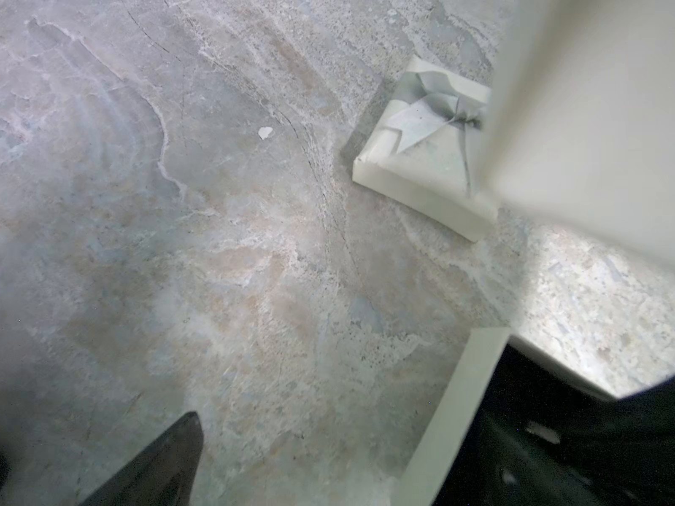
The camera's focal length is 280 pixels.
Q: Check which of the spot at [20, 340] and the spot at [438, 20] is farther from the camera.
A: The spot at [438, 20], by depth.
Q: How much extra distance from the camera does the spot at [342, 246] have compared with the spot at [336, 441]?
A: 2.6 centimeters behind.
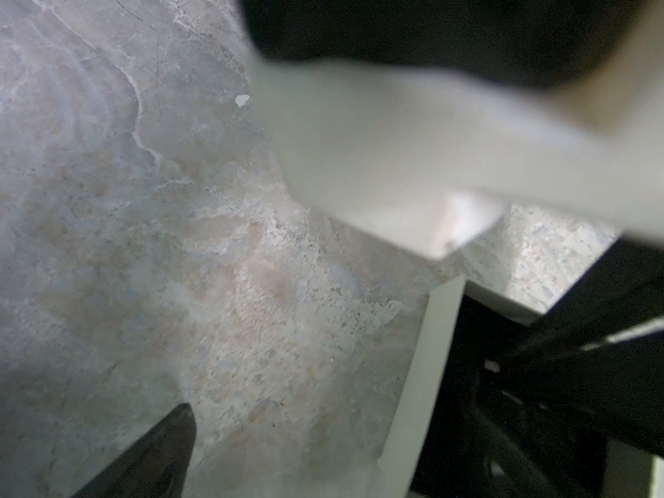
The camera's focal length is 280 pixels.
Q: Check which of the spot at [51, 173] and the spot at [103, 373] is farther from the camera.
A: The spot at [51, 173], by depth.
